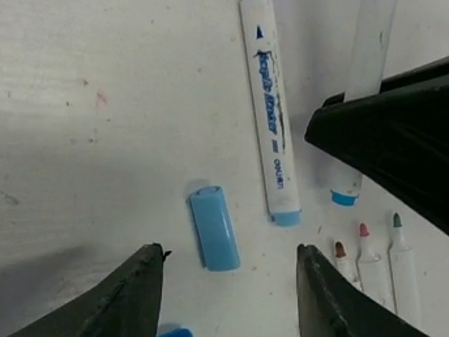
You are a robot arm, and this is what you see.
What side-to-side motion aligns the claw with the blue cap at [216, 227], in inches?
left 0.4
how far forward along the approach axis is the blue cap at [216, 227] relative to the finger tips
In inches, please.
1.1
